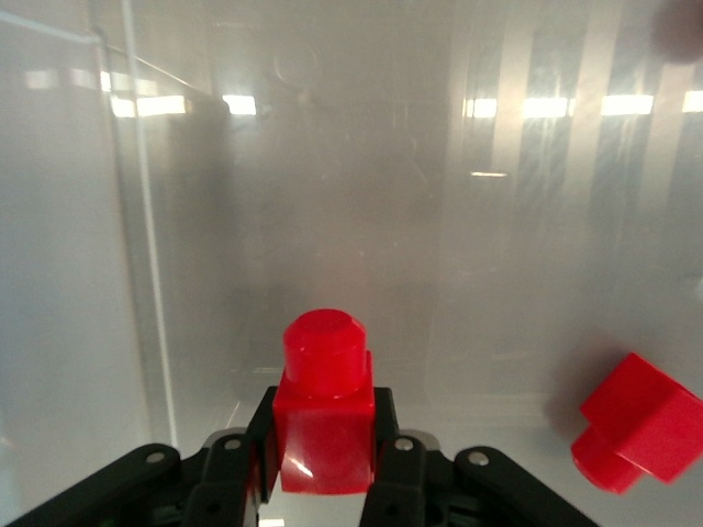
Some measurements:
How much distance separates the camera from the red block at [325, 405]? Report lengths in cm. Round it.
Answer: Roughly 13 cm.
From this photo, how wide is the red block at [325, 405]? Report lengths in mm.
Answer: Roughly 31 mm.
